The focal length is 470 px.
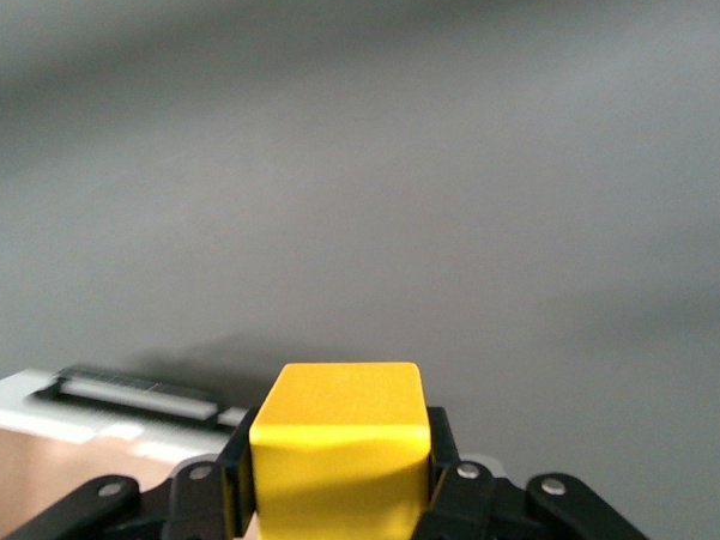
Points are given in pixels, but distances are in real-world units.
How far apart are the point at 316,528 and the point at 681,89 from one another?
20.09 inches

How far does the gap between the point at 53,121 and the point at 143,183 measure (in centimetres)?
12.6

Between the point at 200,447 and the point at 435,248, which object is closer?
the point at 200,447

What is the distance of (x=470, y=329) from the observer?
1.663 ft

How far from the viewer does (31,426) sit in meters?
0.41

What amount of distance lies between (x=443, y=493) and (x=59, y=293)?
0.61m

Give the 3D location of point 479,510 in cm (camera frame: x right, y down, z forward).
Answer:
(2.6, 5.2, 9.8)

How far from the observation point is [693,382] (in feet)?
1.60

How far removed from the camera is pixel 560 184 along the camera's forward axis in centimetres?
46.9

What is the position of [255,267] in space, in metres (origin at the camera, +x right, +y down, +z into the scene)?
(-0.118, -0.003, 0.528)

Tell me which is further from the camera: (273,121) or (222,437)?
(273,121)

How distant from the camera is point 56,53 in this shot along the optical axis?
515mm

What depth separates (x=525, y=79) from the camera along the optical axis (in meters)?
0.46

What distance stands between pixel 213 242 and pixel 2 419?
0.25 meters

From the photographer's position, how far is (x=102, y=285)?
0.56 m

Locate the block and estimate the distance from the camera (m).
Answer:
(338, 465), 0.128 m

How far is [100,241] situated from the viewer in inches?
21.64

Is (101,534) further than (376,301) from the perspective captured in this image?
No
